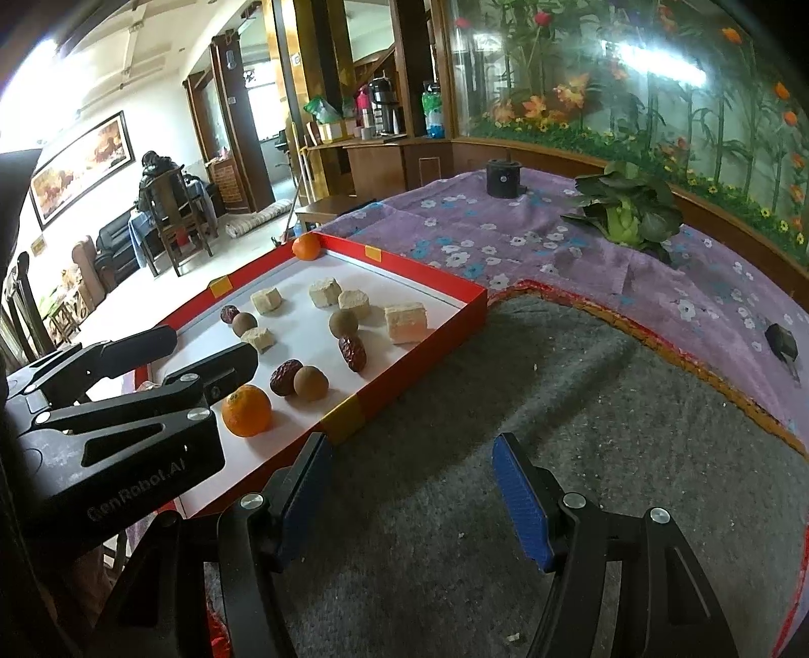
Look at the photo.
If this photo were flipped top-to-bottom, which side of the leafy green plant near <625, 202> would the lighter brown round fruit near <310, 382> be on: left or right?
left
To nest the leafy green plant near <625, 202> onto the lighter brown round fruit near <310, 382>, which horizontal direction must the leafy green plant near <625, 202> move as the camera sees it: right or left?
left
Would the lighter brown round fruit near <310, 382> lead if the lighter brown round fruit near <310, 382> and the leafy green plant near <625, 202> got reeled in toward the camera together?
yes
